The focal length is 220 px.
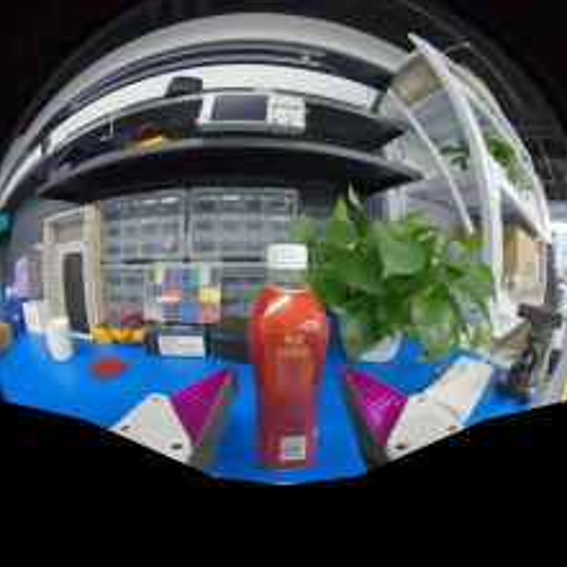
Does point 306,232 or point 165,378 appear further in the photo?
point 306,232

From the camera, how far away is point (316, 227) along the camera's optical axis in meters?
0.732

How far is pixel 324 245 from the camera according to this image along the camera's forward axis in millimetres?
391

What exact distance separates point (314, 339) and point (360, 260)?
0.559ft

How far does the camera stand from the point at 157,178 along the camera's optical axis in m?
0.534

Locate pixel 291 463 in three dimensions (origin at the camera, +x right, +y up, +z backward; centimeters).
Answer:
(0.7, -17.6, -16.5)

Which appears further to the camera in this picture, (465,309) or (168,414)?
(465,309)

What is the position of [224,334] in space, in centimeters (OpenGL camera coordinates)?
(-11.4, -9.9, -41.5)

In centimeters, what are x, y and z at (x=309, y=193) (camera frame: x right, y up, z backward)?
(8.6, 30.2, -71.0)

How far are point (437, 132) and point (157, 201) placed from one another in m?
1.217

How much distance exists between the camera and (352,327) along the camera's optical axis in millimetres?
285

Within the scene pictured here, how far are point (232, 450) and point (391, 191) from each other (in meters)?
0.907

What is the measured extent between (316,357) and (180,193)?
20.93 inches

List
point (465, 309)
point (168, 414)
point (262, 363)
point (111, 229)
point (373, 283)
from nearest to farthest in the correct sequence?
1. point (168, 414)
2. point (262, 363)
3. point (373, 283)
4. point (111, 229)
5. point (465, 309)

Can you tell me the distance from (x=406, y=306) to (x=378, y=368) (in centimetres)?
18.1

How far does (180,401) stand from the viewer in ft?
0.315

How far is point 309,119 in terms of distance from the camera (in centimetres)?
58.1

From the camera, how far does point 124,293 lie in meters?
0.511

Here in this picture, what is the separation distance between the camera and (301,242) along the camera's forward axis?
0.414m

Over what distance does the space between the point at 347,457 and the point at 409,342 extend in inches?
16.74

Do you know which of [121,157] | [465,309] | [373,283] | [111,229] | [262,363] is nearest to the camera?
[262,363]

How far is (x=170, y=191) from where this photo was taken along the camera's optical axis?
49.2cm

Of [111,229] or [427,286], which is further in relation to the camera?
[111,229]
